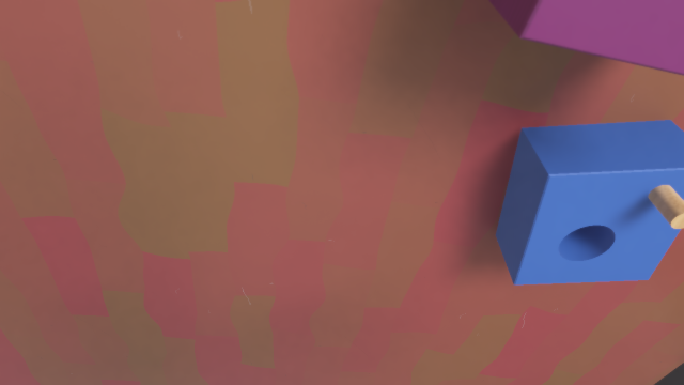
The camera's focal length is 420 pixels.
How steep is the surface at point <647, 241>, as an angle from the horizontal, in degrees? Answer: About 0 deg
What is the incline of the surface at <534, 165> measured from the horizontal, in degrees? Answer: About 90 deg
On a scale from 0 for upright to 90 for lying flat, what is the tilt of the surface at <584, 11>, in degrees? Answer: About 90 deg
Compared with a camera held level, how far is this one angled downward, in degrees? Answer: About 49 deg
